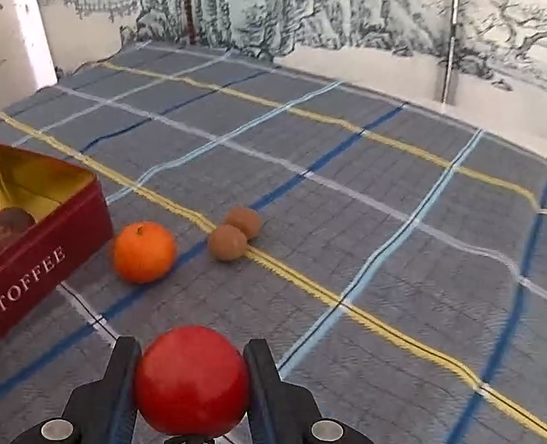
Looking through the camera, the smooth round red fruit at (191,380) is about 0.10m away.
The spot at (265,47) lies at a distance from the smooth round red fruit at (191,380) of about 0.74m.
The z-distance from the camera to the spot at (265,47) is 0.74m.
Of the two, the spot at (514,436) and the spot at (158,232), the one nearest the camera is the spot at (514,436).
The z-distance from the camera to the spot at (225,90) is 0.54m.
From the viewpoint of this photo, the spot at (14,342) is 0.22m away.
